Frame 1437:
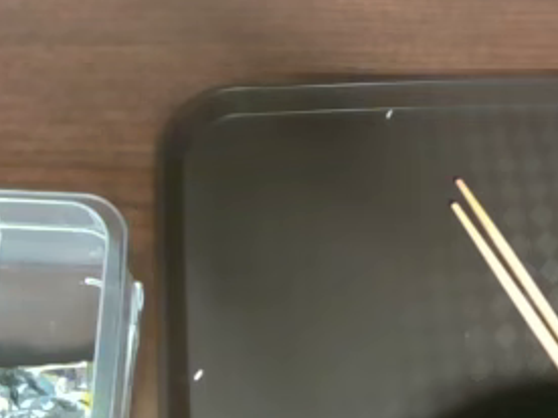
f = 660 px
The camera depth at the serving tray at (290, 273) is fifteen inches.
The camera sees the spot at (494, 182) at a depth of sixteen inches.
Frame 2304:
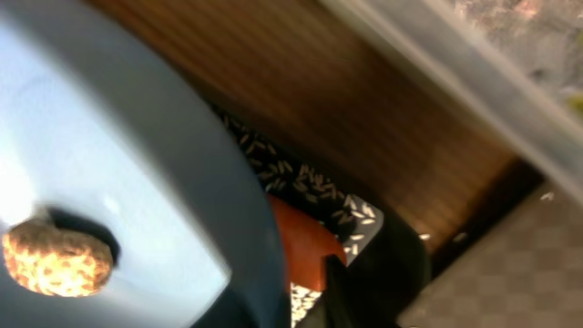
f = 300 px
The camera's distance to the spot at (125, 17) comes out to five inches.
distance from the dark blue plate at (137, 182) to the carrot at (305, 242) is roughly three inches
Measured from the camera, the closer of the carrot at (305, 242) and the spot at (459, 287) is the carrot at (305, 242).
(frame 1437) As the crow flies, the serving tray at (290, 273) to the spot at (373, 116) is four inches.
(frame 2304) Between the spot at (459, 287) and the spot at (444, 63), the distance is four inches.
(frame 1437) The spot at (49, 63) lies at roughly seventeen inches from the camera.
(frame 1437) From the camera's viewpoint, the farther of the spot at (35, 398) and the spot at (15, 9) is the spot at (15, 9).
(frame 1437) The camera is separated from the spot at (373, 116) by sixteen inches.
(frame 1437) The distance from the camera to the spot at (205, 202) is fifteen inches.
